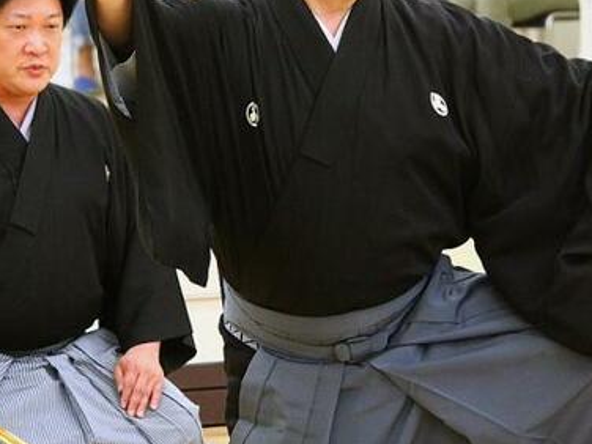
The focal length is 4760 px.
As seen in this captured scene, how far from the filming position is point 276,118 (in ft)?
21.5

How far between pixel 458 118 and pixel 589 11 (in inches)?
135

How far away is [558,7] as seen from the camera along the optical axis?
33.0ft

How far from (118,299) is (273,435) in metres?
2.13

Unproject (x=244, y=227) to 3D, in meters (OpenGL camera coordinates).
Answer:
(-0.07, -0.01, -6.60)

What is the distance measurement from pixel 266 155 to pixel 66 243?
2.07 metres

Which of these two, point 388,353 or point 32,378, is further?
point 32,378

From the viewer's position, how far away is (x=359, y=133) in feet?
21.5

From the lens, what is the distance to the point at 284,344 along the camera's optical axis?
22.0 feet

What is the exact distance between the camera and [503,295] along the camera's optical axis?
263 inches

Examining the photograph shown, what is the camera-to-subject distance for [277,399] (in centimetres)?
668

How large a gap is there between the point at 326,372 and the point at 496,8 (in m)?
3.41

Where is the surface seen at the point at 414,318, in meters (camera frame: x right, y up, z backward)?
(0.17, -0.14, -6.64)

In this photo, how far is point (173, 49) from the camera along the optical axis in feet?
21.3

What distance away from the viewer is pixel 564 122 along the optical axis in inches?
266

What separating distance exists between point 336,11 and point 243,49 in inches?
7.0

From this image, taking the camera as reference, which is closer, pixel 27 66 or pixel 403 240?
pixel 403 240

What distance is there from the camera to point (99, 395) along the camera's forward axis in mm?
8538

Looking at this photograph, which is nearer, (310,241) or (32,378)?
(310,241)

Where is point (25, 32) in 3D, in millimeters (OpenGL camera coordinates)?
(-480, 337, -8467)

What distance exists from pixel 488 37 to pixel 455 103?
154mm
